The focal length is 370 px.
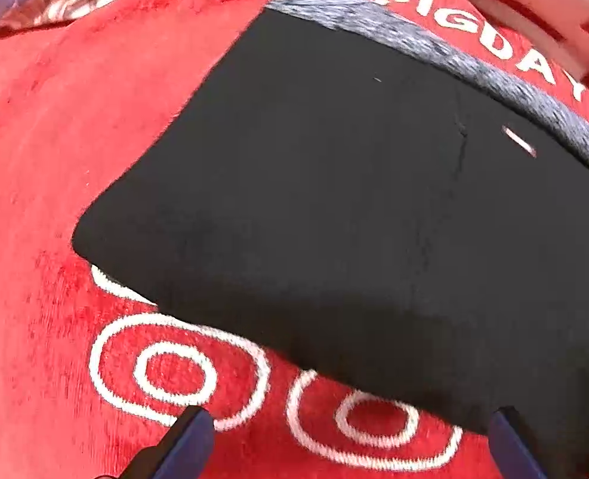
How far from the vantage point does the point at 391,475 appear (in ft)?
0.430

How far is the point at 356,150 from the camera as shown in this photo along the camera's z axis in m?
0.144

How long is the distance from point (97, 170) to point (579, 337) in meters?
0.258

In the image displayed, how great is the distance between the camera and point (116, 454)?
132 mm

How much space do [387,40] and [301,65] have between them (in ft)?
0.144

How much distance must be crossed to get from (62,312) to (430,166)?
0.178 metres

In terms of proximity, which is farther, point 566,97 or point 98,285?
point 566,97

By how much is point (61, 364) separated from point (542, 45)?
39.0 centimetres

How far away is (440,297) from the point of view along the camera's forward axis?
13.5 cm

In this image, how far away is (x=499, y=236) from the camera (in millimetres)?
143

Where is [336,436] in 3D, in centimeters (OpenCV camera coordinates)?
(1.6, 8.0, 13.6)

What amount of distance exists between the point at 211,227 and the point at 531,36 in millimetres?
291

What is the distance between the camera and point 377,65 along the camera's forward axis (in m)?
0.156

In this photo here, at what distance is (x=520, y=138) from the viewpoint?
0.153 m

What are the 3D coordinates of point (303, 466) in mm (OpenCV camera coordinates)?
(1, 93, 132)

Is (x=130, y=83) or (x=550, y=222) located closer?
(x=550, y=222)

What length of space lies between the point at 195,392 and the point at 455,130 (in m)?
0.158

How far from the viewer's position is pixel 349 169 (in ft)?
0.466

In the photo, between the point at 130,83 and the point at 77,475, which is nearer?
the point at 77,475

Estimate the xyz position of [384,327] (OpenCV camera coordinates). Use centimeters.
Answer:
(3.4, 3.3, 13.2)

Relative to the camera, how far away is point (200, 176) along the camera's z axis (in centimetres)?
14.0
